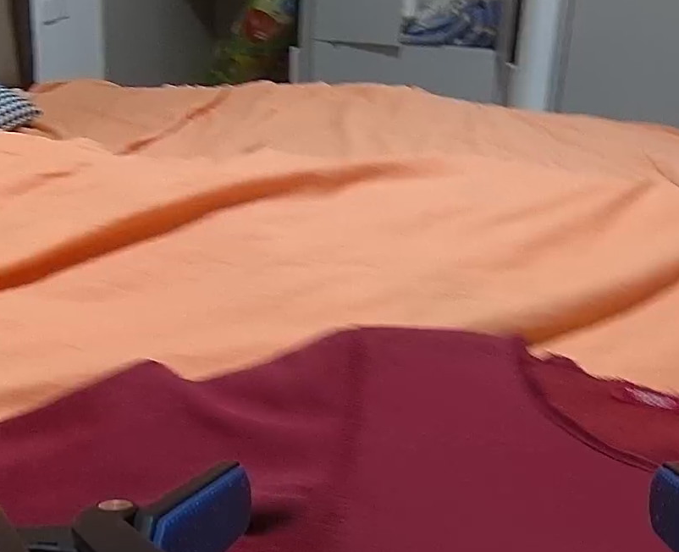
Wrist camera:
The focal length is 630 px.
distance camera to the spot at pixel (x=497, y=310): 0.418 meters
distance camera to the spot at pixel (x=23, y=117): 1.378 meters
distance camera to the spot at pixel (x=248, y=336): 0.397 meters
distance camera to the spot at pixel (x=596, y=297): 0.437 meters
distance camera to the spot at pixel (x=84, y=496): 0.260 meters
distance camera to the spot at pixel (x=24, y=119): 1.373 meters
